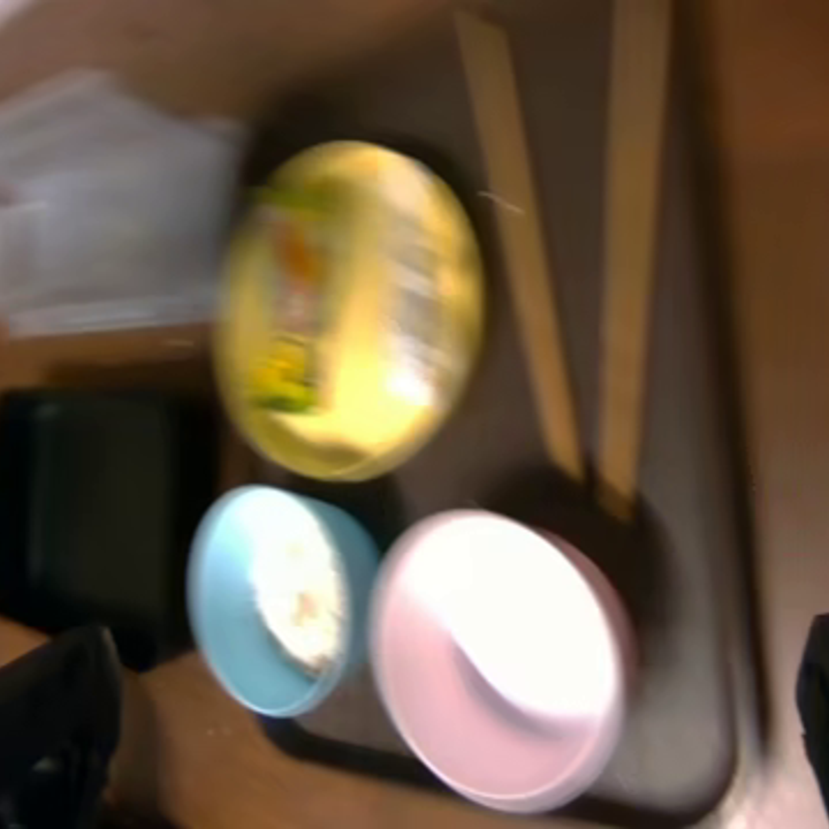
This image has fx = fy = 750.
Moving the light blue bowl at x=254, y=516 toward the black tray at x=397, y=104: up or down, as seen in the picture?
up
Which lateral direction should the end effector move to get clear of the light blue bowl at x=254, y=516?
right
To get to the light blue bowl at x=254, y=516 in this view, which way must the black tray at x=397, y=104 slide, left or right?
left
